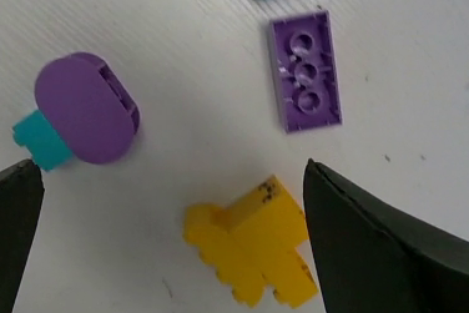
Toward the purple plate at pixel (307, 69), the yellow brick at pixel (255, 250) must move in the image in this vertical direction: up.
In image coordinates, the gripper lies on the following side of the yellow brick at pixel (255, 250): left.
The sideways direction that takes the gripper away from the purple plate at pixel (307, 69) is left.
